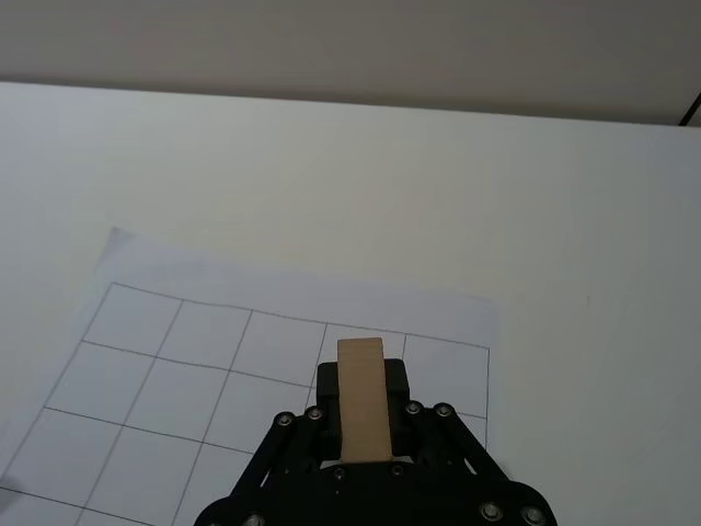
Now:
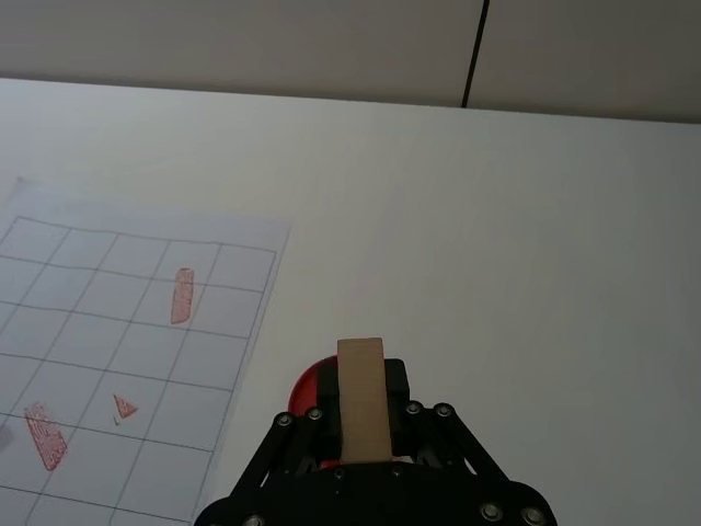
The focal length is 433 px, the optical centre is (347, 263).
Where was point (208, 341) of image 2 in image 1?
hidden
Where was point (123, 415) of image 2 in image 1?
out of view
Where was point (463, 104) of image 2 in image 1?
[682, 123]
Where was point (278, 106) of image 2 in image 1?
[432, 128]
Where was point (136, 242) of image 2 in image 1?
[276, 324]
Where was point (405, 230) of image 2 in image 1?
[658, 311]
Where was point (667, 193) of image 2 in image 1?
out of view
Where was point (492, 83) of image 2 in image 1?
out of view
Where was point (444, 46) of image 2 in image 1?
[685, 45]
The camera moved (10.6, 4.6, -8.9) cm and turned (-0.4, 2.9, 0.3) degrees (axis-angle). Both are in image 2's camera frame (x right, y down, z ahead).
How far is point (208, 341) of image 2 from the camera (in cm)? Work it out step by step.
Match in image 1: hidden, so can't triangulate
Estimated depth ≈ 27.2 cm
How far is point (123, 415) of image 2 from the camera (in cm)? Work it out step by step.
Match in image 1: out of view, so can't triangulate
Estimated depth ≈ 24.6 cm
